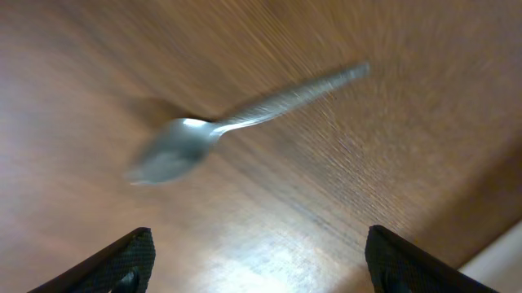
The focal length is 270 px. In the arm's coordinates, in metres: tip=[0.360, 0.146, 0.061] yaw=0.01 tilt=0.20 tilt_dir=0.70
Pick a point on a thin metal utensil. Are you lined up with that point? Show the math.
Thin metal utensil: pixel (178, 149)
Where the gripper would land: (243, 166)
Gap right in the picture ≈ -0.037 m
Gap up in the picture ≈ 0.012 m
Picture right, in the arm's axes = (cos(yaw), sin(yaw)) = (cos(0.01), sin(0.01)) = (1.000, 0.010)
Picture up, in the arm's axes = (-sin(yaw), cos(yaw)) = (-0.010, 1.000)
Move = gap right * picture right + gap up * picture up = -0.037 * (1.000, 0.010) + 0.012 * (-0.010, 1.000) = (-0.037, 0.012) m
Target = tip + move = (0.360, 0.146) + (-0.037, 0.012) = (0.323, 0.158) m
Length of the move = sqrt((-0.037)^2 + 0.012^2) = 0.039 m
Lined up (within 0.02 m)? 0.039 >= 0.02, so no
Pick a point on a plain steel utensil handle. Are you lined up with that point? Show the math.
Plain steel utensil handle: pixel (298, 96)
Where the gripper would land: (243, 166)
Gap right in the picture ≈ 0.030 m
Gap up in the picture ≈ 0.042 m
Picture right, in the arm's axes = (cos(yaw), sin(yaw)) = (cos(0.01), sin(0.01)) = (1.000, 0.010)
Picture up, in the arm's axes = (-sin(yaw), cos(yaw)) = (-0.010, 1.000)
Move = gap right * picture right + gap up * picture up = 0.030 * (1.000, 0.010) + 0.042 * (-0.010, 1.000) = (0.030, 0.042) m
Target = tip + move = (0.360, 0.146) + (0.030, 0.042) = (0.390, 0.188) m
Length of the move = sqrt(0.030^2 + 0.042^2) = 0.052 m
Lined up (within 0.02 m)? 0.052 >= 0.02, so no
